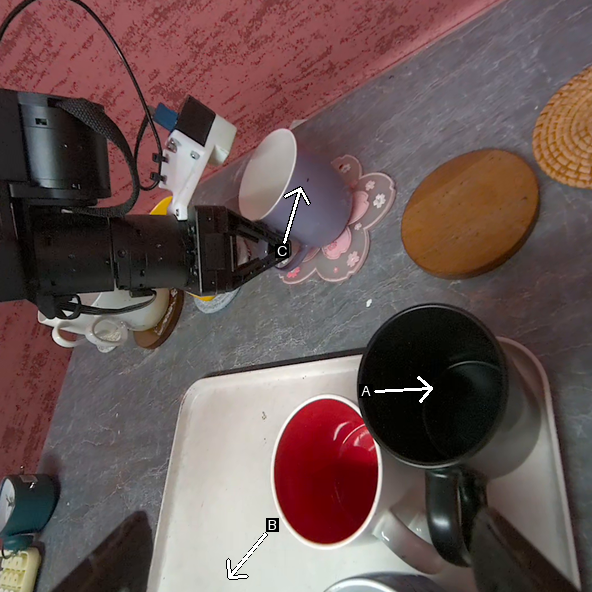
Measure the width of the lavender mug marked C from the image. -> I'd put it at 7.7cm.
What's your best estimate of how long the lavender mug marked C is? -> 12.0cm or so.
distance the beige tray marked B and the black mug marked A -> They're about 24.7cm apart.
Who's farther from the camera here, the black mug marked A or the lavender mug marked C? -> The lavender mug, it's more distant.
